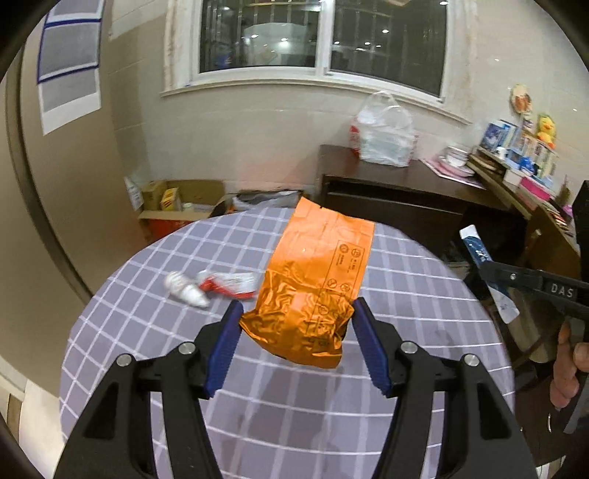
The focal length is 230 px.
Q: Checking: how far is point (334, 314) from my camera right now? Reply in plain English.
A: 10.9 cm, roughly.
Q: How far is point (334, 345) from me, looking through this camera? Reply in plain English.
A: The camera is 10.2 cm from point (334, 345).
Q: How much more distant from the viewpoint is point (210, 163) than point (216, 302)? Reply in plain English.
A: Something like 86.9 cm.
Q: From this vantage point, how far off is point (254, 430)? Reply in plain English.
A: Approximately 13.9 cm.
